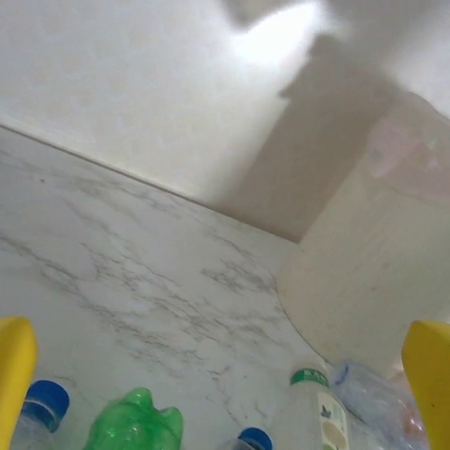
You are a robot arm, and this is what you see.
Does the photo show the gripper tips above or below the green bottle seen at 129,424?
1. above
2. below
1
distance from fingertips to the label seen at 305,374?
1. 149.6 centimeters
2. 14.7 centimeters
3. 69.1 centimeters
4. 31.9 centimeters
4
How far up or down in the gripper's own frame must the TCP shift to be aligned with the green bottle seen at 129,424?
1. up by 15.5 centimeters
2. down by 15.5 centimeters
2
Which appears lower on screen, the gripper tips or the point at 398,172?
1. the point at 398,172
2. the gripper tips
2
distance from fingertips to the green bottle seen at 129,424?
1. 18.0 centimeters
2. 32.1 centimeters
1
